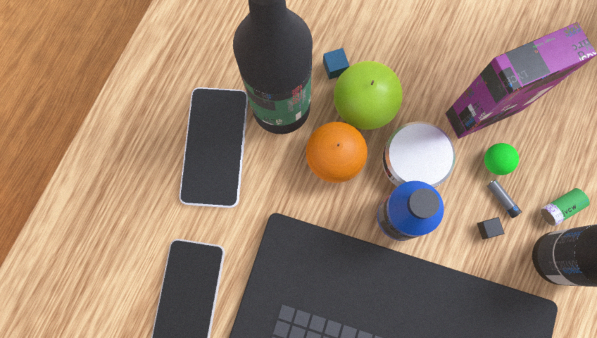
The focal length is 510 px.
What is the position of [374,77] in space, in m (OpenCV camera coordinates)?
(0.088, -0.107, 0.597)

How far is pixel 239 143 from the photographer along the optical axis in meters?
0.653

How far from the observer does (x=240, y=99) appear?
66.4 cm

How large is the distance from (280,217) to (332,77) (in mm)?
197

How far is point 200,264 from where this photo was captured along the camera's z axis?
0.623 m

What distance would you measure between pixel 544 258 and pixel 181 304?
43.0cm

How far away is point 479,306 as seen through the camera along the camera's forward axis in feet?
1.988

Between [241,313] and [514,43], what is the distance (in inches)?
19.51

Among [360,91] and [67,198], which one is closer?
[360,91]

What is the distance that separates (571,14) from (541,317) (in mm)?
402

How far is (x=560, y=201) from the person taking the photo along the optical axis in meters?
0.620

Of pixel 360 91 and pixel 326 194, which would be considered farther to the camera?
pixel 326 194

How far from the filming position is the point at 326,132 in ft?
1.960

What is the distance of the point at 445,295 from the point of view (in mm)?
609

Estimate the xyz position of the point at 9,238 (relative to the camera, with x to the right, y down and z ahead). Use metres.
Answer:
(-0.726, 0.174, 1.291)

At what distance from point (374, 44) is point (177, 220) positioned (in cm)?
34.6

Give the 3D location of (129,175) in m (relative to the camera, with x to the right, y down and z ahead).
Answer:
(-0.216, 0.009, 0.654)

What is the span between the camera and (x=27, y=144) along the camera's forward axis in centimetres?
133.9

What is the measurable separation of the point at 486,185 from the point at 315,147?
22.8 cm

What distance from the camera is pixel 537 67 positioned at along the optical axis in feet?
1.607
